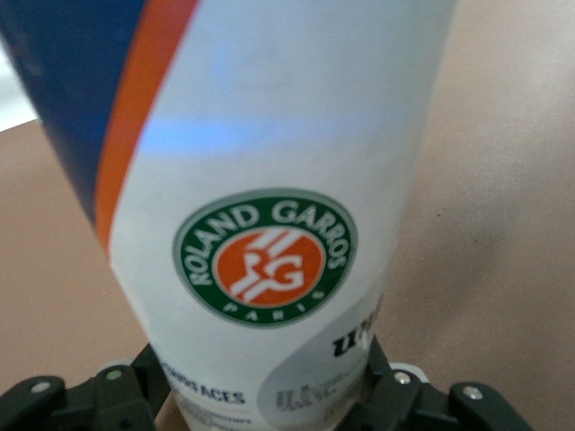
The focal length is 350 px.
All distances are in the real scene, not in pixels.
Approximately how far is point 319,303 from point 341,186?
0.090 feet

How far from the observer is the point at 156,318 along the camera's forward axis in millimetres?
80

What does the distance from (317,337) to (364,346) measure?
0.03 metres

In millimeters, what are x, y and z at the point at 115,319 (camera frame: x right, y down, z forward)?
(-94, 54, 187)

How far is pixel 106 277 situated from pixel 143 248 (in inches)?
6.57

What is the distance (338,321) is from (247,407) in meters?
0.04

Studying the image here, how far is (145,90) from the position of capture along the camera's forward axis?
0.05 m

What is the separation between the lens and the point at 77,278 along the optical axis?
0.681 feet

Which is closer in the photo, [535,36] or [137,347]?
[137,347]

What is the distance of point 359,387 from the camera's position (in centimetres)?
12.1

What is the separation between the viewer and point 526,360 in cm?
15.9

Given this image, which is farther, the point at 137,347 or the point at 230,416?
the point at 137,347

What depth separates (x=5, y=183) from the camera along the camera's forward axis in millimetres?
281

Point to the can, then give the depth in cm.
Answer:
[270,206], 5.8 cm

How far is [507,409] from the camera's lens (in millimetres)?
95

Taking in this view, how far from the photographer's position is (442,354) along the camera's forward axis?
0.536 feet

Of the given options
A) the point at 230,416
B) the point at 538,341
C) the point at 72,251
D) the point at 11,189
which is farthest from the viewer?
the point at 11,189

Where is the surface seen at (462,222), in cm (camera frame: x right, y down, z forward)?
(11.2, 0.2, 22.5)
